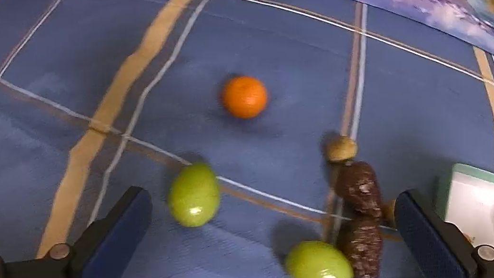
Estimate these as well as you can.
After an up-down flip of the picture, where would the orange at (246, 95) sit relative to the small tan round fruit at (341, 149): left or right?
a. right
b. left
b
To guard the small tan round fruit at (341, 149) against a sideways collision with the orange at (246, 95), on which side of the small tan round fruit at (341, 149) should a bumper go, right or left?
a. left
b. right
a
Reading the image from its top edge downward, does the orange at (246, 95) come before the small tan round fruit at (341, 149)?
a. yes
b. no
a
